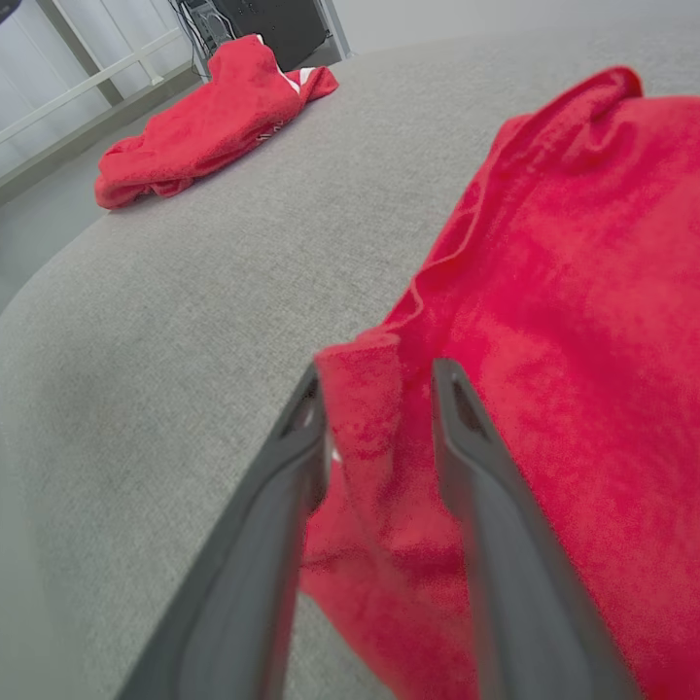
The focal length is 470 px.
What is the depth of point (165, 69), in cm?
260.9
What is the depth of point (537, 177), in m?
0.133
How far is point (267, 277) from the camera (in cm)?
22.8
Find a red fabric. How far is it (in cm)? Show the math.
Position in the image: (229, 115)
Opposite edges: (96, 199), (277, 68)
Size in the image = sqrt((277 - 96)^2 + (199 - 68)^2) = 223 px
True size: about 18.2 cm
Depth = focal length * true size / size in the image = 470 * 18.2 / 223 = 38.4 cm
